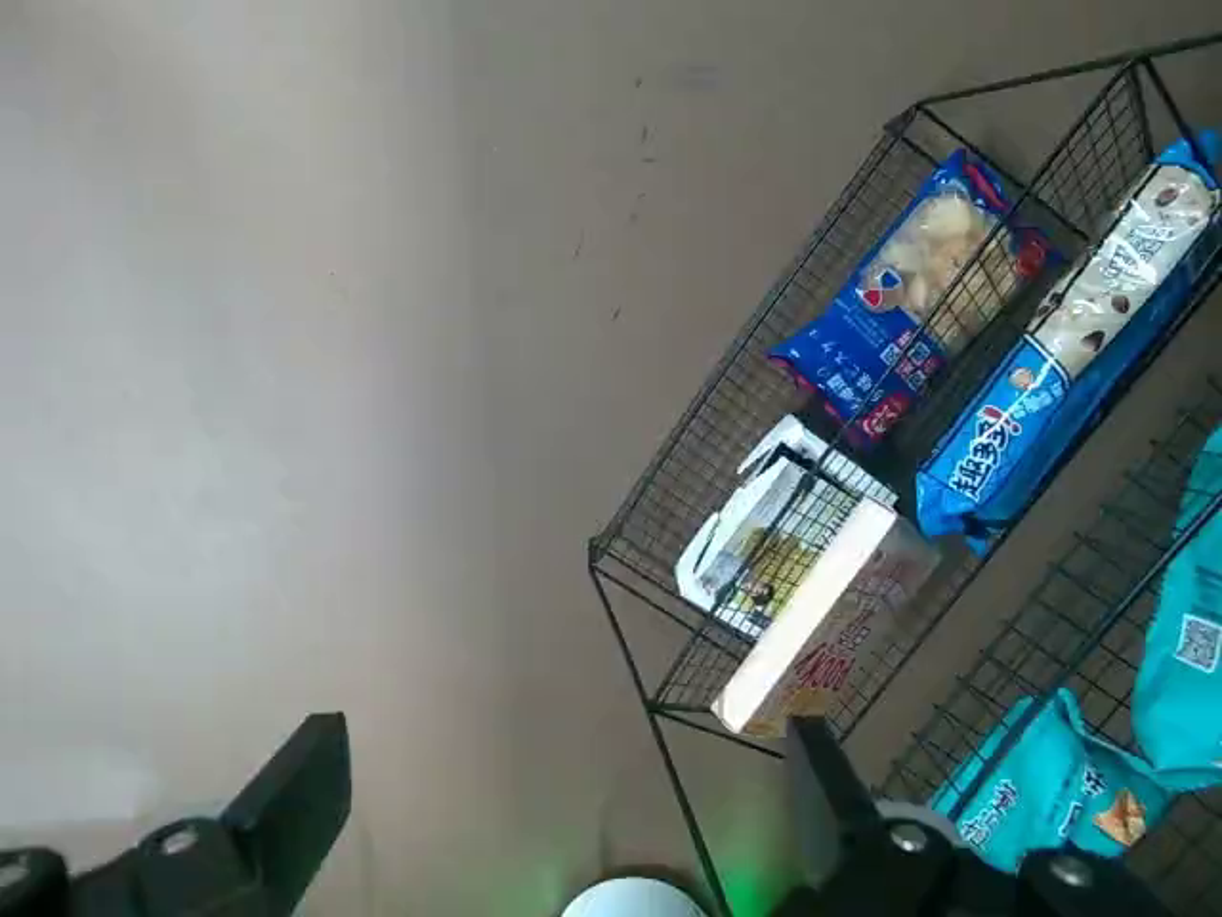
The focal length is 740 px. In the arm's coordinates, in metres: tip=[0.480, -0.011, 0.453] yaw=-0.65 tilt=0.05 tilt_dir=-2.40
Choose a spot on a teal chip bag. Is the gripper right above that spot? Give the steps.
Teal chip bag: at (1177, 696)
Where the gripper would land: (610, 435)
Offset right in the image: about 0.183 m
Offset up in the image: about -0.031 m
Image right, in the arm's axes = (cos(yaw), sin(yaw)) = (cos(-0.65), sin(-0.65)) = (0.796, -0.605)
Image up, in the arm's axes = (-sin(yaw), cos(yaw)) = (0.605, 0.796)
Move = offset right * image right + offset up * image up = 0.183 * (0.796, -0.605) + (-0.031) * (0.605, 0.796) = (0.127, -0.135) m
Goal = tip + move = (0.480, -0.011) + (0.127, -0.135) = (0.607, -0.146) m
Length of the move = sqrt(0.127^2 + (-0.135)^2) = 0.185 m
Lined up (within 0.02 m)? 0.185 >= 0.02, so no
